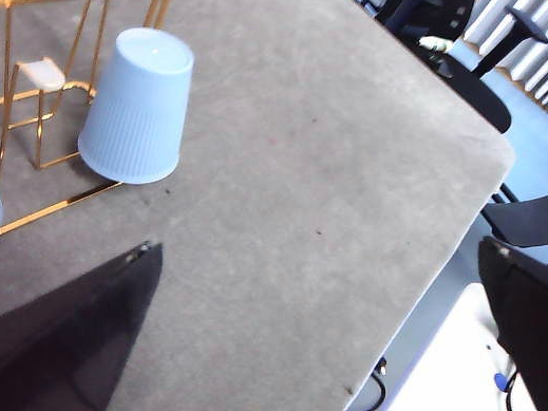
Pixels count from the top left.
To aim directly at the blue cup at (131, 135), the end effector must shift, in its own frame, down.
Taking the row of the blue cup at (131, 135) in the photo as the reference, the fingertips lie below it.
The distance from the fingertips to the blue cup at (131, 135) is 29 centimetres.
